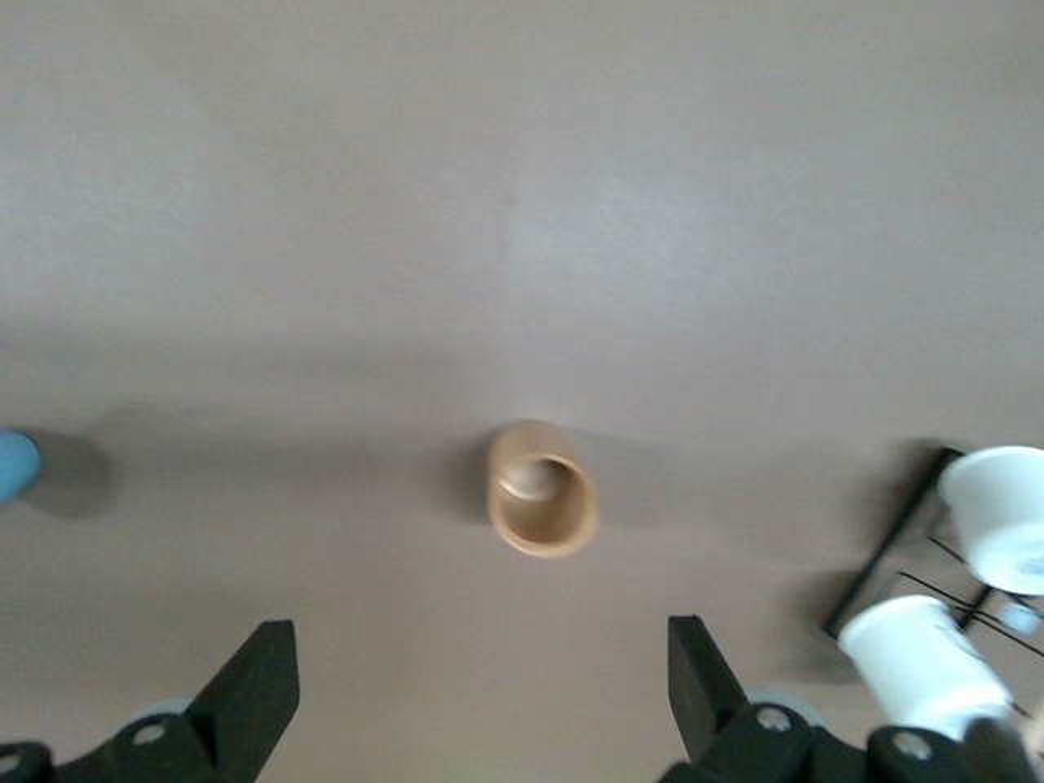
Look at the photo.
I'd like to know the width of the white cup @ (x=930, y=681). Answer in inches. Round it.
3
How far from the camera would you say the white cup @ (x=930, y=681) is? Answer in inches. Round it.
19
